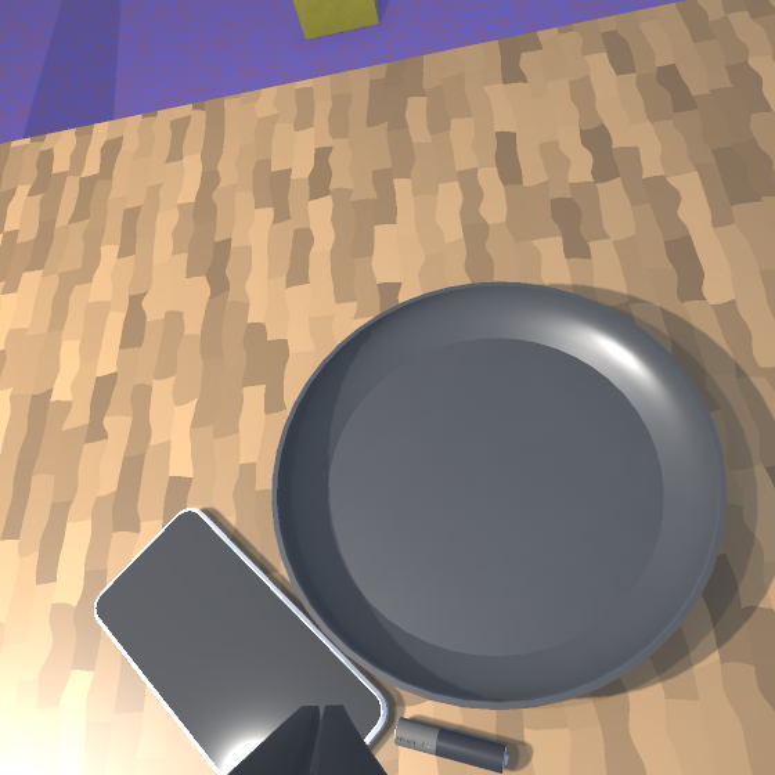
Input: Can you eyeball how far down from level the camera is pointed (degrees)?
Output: 60 deg
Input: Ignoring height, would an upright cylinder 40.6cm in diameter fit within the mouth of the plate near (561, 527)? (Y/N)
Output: N
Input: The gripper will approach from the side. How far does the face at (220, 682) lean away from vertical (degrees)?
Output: 90 deg
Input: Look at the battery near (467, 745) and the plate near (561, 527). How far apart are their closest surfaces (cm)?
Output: 1.6cm
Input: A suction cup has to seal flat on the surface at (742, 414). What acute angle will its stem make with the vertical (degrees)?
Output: 0 deg
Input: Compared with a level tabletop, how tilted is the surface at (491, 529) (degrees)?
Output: 0 deg
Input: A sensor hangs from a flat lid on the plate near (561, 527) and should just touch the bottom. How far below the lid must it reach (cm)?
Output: 2.0cm
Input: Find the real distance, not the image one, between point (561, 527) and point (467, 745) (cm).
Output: 9.7cm
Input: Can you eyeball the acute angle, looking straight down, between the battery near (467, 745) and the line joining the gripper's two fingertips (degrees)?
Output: 15 deg
